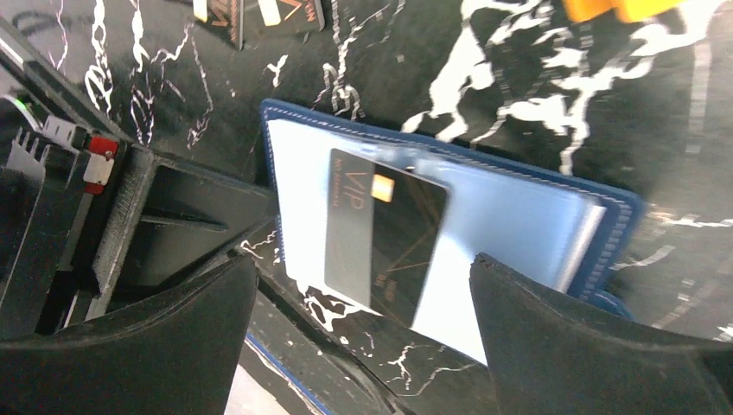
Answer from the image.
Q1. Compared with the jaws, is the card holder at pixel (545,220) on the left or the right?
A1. Right, that's it.

